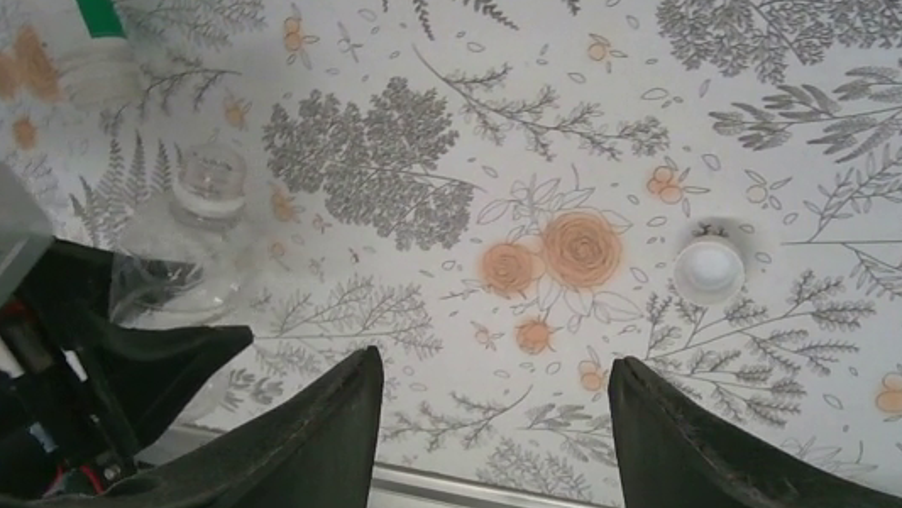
Side to side, the width of the white cap at [711, 275] is about three centimetres.
Relative to the camera, the white cap at [711, 275] sits at a depth of thirty centimetres.
